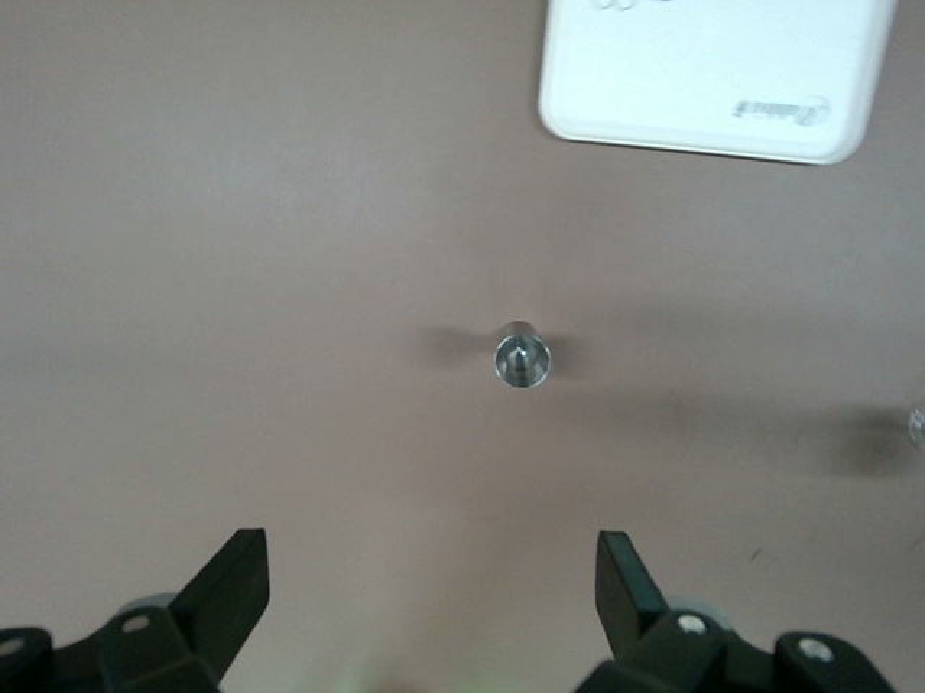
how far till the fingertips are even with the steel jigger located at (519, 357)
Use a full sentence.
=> Along the tool axis, the steel jigger located at (519, 357) sits beyond the tool tip by 32.8 cm.
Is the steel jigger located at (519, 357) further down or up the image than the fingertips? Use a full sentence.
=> In the image, the steel jigger located at (519, 357) appears further up.
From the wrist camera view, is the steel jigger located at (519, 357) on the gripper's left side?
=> No.
